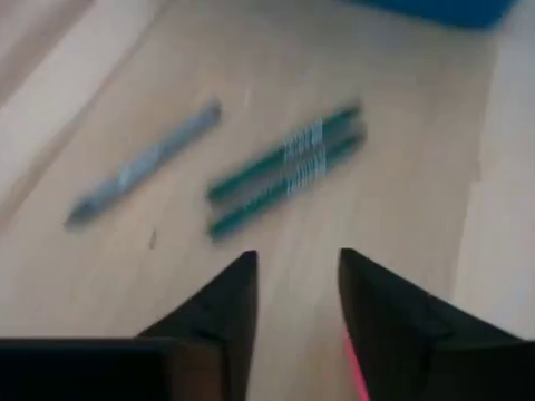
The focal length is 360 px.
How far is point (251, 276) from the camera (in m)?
0.085
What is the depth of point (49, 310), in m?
0.142
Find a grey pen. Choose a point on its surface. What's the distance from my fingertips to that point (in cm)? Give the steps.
Where the fingertips would meet: at (298, 264), depth: about 10.9 cm
Grey pen: at (144, 162), depth: about 16.9 cm
Forward = object depth - fingertip depth = 16.9 - 10.9 = 6.0 cm
Right of the fingertips: about -6.6 cm
Down from the fingertips: about -3.8 cm
Total distance = sqrt(forward^2 + right^2 + down^2) = sqrt(6.0^2 + (-6.6)^2 + (-3.8)^2) = 9.7 cm
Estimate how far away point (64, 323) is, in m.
0.139
